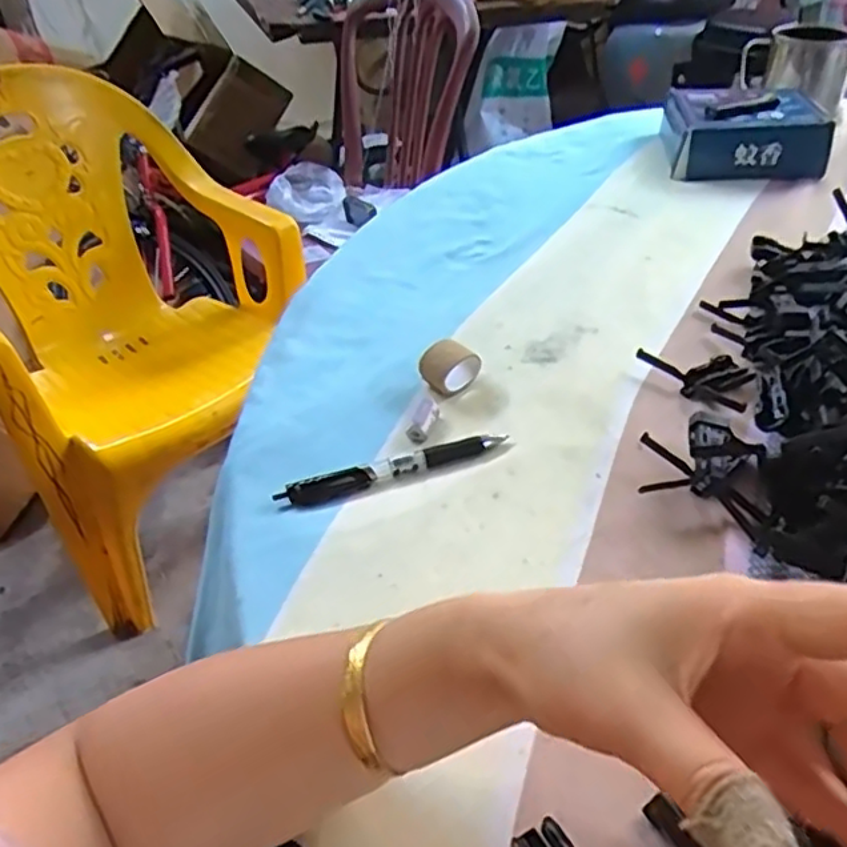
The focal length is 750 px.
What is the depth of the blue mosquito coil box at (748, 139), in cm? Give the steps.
Edge pixels: (659, 132), (834, 135)
Physical size across the view ~ 18.4 cm
Size in the image = sqrt((834 - 659)**2 + (135 - 132)**2) = 175 px
Distance from the camera = focal length * physical size / size in the image = 750 * 18.4 / 175 = 78.9 cm
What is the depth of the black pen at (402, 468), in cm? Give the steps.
Edge pixels: (274, 501), (508, 439)
Physical size across the view ~ 14.7 cm
Size in the image = sqrt((508 - 274)**2 + (501 - 439)**2) = 242 px
Distance from the camera = focal length * physical size / size in the image = 750 * 14.7 / 242 = 45.6 cm
